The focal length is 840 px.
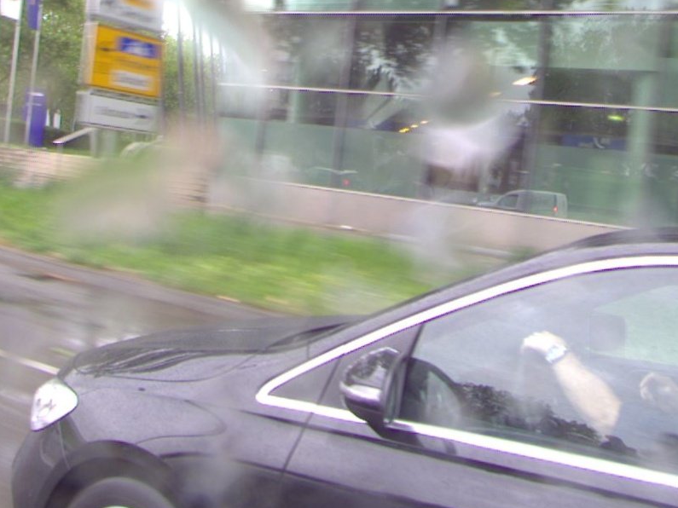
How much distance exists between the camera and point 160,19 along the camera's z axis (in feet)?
44.0

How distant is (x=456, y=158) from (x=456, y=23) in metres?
11.7

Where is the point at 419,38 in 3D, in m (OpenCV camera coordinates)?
(3.05, -7.81, 31.19)

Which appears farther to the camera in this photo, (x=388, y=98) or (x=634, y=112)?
(x=388, y=98)

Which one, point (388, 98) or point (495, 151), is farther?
point (495, 151)

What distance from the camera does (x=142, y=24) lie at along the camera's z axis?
43.1 feet

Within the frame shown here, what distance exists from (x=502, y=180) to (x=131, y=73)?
2767cm

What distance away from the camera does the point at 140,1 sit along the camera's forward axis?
13.1m

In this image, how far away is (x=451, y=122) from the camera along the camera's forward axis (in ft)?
126

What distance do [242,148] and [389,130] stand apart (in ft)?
202

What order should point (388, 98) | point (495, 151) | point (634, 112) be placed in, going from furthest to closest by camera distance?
point (495, 151) → point (388, 98) → point (634, 112)

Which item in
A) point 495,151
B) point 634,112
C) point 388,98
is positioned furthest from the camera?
point 495,151

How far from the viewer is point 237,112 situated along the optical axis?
1351 centimetres

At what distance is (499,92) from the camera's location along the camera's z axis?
18.9 metres

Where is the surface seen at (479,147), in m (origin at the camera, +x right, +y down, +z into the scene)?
(6.52, -4.73, 38.42)

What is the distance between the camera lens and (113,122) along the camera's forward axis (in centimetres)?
1301

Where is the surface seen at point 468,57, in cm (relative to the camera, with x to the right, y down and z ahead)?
(435, -634, 2772)

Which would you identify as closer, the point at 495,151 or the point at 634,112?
the point at 634,112

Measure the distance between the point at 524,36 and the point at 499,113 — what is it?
462cm

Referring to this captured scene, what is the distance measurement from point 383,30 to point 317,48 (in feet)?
7.96

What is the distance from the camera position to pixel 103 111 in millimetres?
12832

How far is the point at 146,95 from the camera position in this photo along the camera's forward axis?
44.1 feet

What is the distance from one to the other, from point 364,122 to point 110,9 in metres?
63.0
